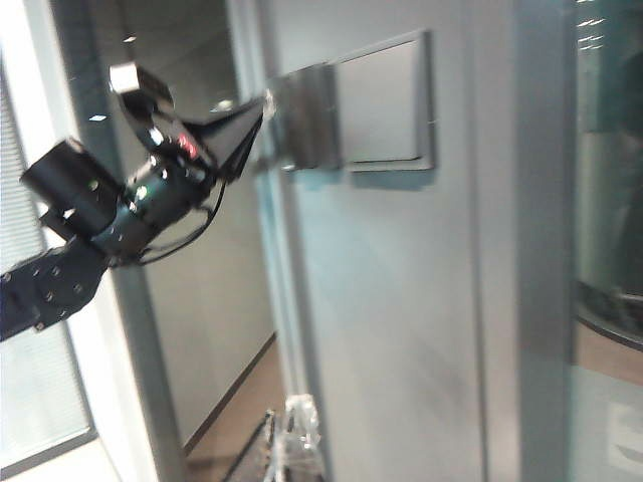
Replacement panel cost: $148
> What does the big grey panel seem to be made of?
Painted or brushed metal
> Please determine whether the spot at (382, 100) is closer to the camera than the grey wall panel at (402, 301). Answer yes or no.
Yes.
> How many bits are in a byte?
Eight
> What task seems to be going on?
A robot arm seems to be reaching for a fitting on a grey panel.
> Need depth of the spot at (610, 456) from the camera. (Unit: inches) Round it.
12
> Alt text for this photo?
A black robot arm reaches toward a grey panel in a space with glass walls.
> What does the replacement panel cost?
$148
